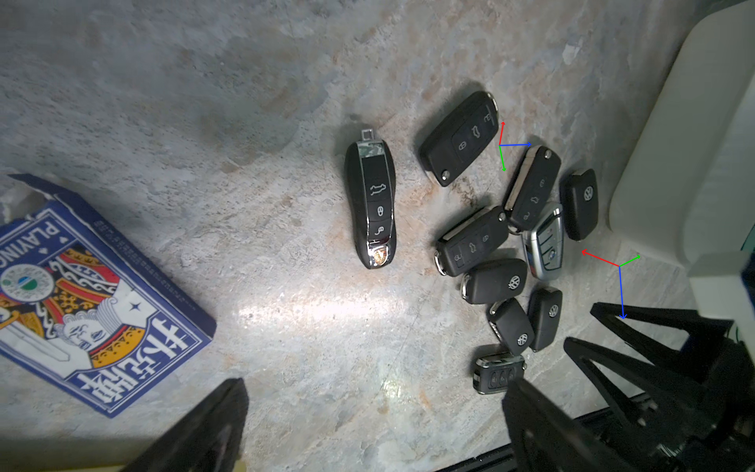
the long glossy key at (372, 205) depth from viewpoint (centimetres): 15.9
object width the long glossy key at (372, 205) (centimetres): 2.8
